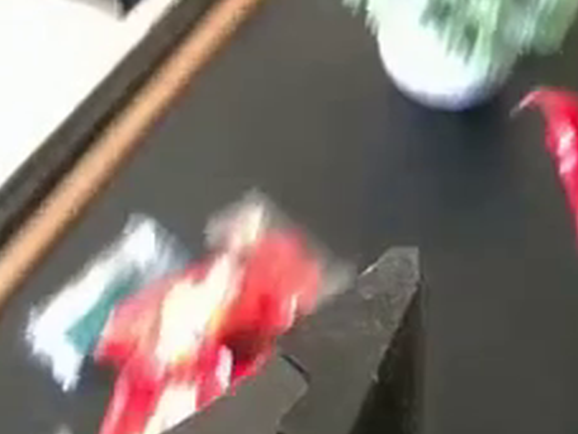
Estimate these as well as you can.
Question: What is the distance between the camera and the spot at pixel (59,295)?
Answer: 447 millimeters

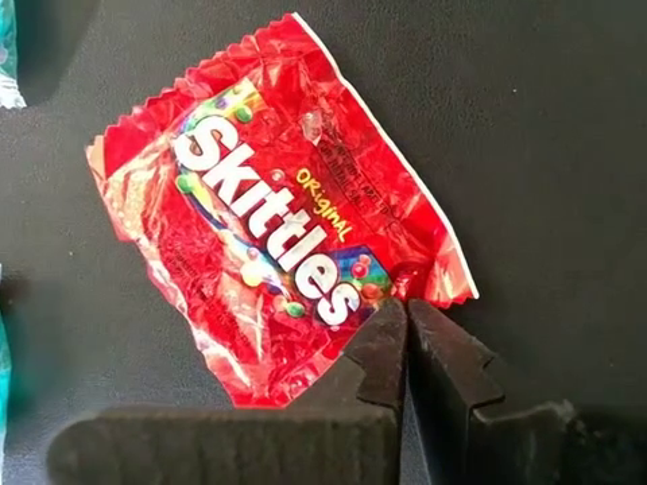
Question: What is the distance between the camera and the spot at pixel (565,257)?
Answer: 94 millimeters

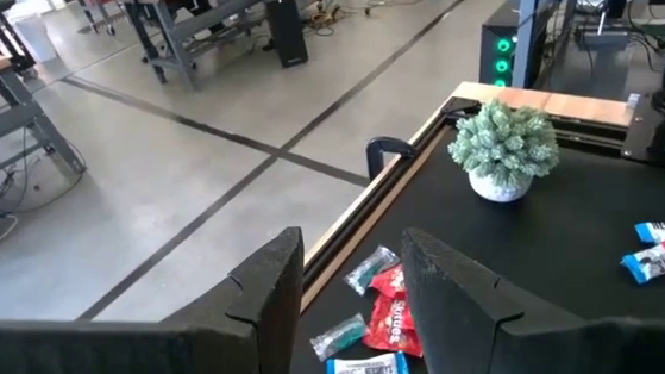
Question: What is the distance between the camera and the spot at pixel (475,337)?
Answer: 67 millimeters

